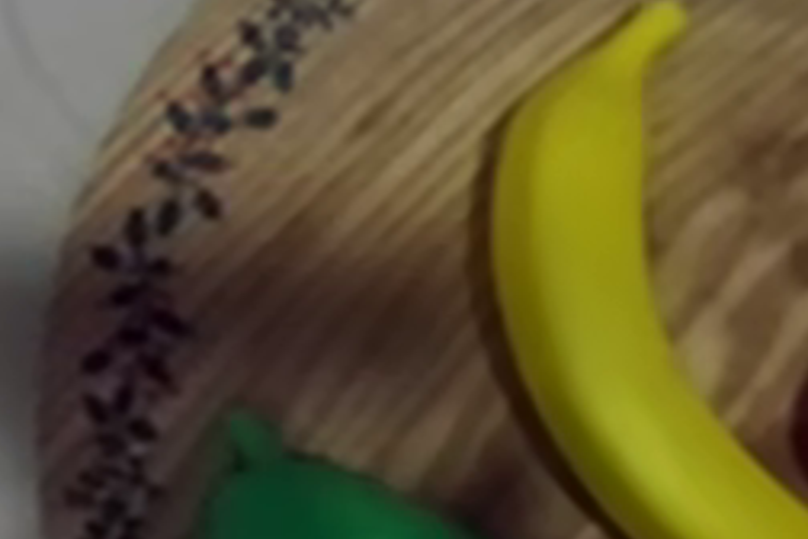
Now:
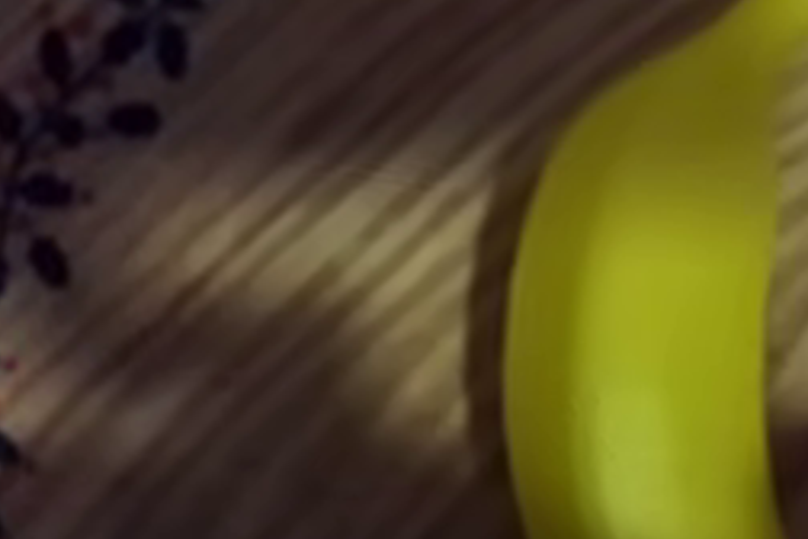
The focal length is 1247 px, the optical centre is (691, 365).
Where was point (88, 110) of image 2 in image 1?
[232, 112]
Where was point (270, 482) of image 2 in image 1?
[348, 340]
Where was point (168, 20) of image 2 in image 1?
[281, 58]
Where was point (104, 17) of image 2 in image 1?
[240, 57]
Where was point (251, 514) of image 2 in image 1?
[335, 362]
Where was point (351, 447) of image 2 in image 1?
[398, 315]
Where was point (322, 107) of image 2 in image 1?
[375, 107]
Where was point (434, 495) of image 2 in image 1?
[452, 344]
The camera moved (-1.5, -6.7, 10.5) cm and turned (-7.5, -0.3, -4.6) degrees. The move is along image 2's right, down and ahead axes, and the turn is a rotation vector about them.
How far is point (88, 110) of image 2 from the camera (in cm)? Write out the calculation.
In image 1: (232, 112)
Lens distortion: too large to triangulate
Estimated depth ≈ 15.8 cm
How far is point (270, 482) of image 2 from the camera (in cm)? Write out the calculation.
In image 1: (348, 340)
Lens distortion: too large to triangulate
Estimated depth ≈ 17.6 cm
